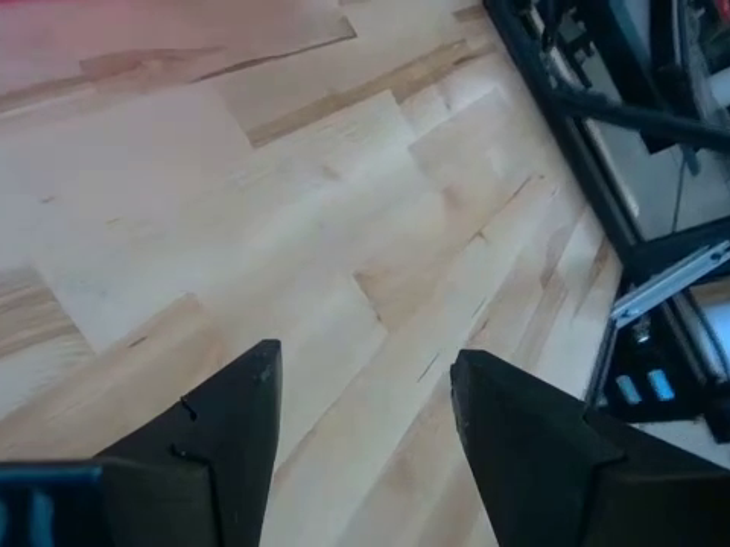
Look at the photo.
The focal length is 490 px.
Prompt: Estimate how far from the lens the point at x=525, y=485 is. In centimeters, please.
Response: The depth is 7.8 centimeters.

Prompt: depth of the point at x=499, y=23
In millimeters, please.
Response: Maybe 569 millimeters.

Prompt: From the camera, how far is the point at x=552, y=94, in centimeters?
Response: Looks like 58.1 centimeters.

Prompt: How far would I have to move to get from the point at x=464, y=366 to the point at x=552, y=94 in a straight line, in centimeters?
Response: They're about 56.5 centimeters apart.

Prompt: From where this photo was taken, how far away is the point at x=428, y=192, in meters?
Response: Approximately 0.373 meters.

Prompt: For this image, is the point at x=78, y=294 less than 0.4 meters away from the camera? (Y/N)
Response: Y

